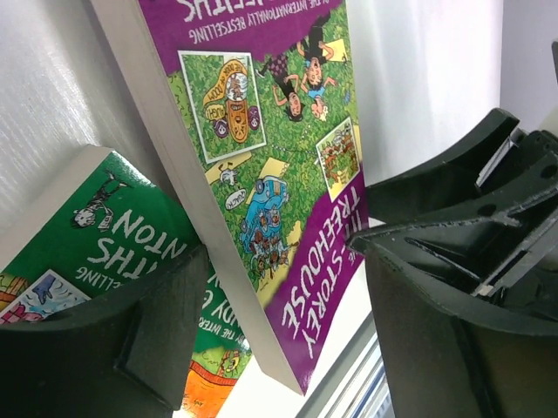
Prompt: I'm wondering how far the spot at pixel (350, 70) is from the spot at pixel (214, 181). Use centimetres.
Response: I'd say 12.2 cm.

Prompt: the depth at the spot at pixel (519, 230)? Use centimetres.
Response: Close to 18.1 cm.

Prompt: distance camera the spot at pixel (5, 186)
Use centimetres.
Response: The spot at pixel (5, 186) sits about 11.5 cm away.

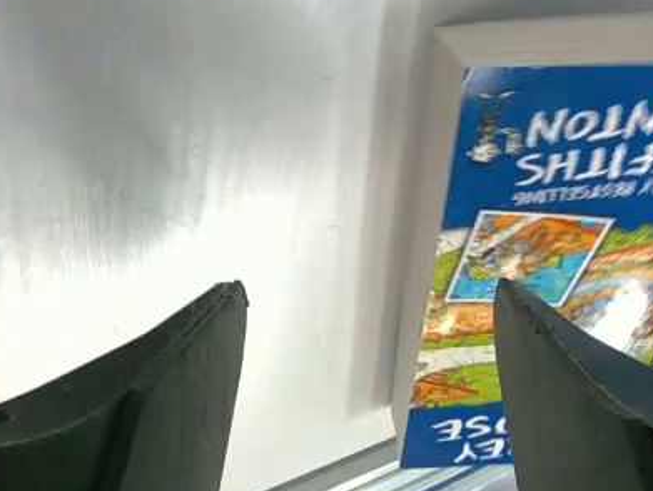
Prompt: I'm wondering how far the spot at pixel (172, 271) is from the spot at pixel (324, 249). Use centimetres.
Response: I'd say 4.8 cm.

Prompt: the depth at the spot at pixel (136, 242)? Use centimetres.
Response: Close to 16.7 cm.

Prompt: distance camera the spot at pixel (67, 411)
Use centimetres.
Response: The spot at pixel (67, 411) sits about 7.8 cm away.

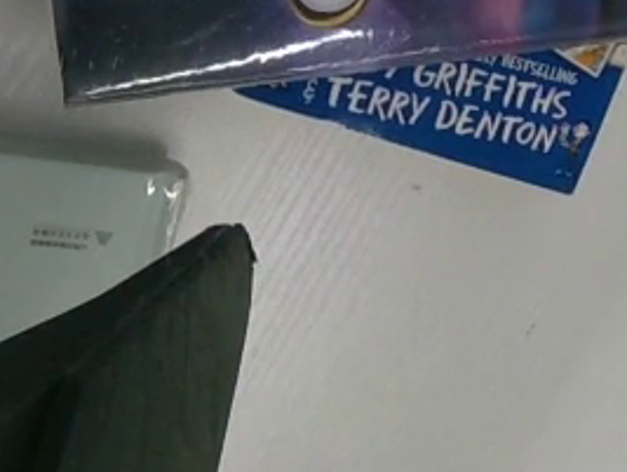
Prompt: I'm wondering how far the spot at pixel (151, 62) is from the spot at pixel (125, 449). Use centimetres.
Response: I'd say 15.0 cm.

Prompt: the depth at the spot at pixel (423, 59)? Use centimetres.
Response: Close to 26.3 cm.

Prompt: distance camera the spot at pixel (34, 151)
Use centimetres.
Response: The spot at pixel (34, 151) sits about 26.4 cm away.

